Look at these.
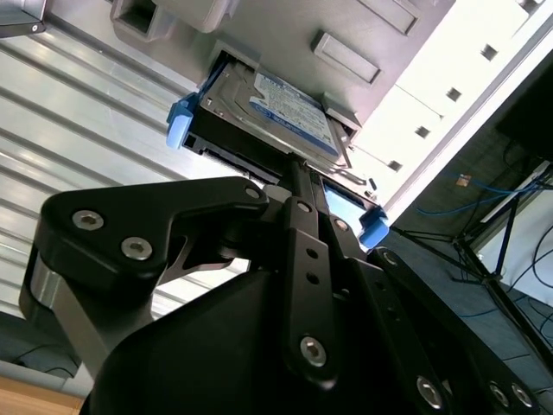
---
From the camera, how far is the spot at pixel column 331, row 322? 73 millimeters.
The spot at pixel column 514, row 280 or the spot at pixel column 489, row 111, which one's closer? The spot at pixel column 489, row 111.
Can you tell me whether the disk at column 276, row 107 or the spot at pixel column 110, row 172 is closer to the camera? The disk at column 276, row 107.
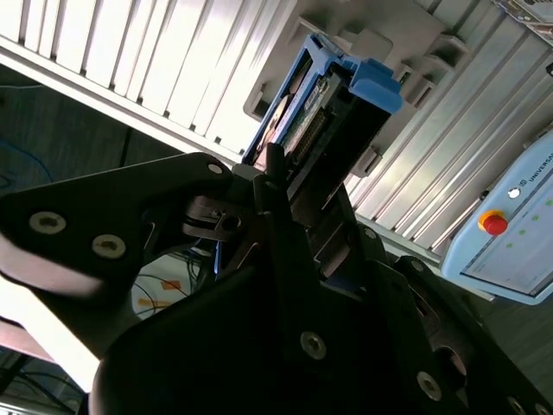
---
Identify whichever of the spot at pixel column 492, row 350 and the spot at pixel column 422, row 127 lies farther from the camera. The spot at pixel column 422, row 127.
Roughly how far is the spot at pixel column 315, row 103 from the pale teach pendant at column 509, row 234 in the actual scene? 523 millimeters.
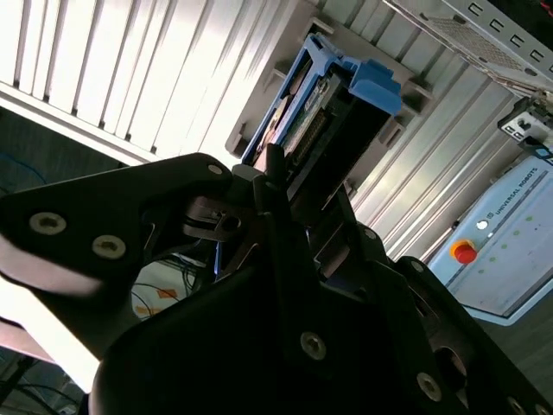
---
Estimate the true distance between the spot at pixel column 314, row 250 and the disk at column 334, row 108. 56 millimeters.
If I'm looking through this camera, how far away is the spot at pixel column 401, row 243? 577 millimeters.
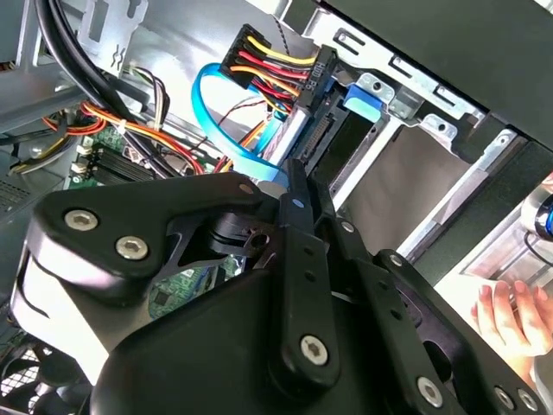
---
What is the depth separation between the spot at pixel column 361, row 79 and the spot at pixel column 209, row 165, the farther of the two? 184 millimeters.
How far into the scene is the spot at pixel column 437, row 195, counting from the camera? 172 millimeters.
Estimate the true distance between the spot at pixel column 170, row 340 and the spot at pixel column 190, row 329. 5 millimeters.
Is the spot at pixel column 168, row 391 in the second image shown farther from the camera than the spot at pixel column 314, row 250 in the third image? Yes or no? No.
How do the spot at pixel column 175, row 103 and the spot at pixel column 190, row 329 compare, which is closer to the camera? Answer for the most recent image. The spot at pixel column 190, row 329.
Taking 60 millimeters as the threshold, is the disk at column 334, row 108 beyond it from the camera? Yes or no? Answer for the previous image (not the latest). Yes.
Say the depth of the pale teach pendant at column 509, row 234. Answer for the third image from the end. 523 millimeters.
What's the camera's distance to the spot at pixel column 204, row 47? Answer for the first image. 272 millimeters.
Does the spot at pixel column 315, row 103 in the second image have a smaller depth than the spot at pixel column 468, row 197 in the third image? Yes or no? Yes.
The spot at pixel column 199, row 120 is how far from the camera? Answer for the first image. 150 millimeters.
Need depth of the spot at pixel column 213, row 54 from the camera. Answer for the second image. 438 millimeters.
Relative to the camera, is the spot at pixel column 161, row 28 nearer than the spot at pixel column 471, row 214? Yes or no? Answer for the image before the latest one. Yes.
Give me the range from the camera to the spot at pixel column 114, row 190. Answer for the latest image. 84 millimeters.
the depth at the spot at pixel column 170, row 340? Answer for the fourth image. 61 millimeters.
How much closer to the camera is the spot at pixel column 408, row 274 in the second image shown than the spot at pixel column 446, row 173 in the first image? 1115 millimeters.
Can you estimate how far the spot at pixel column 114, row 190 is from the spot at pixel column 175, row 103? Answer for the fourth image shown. 251 millimeters.
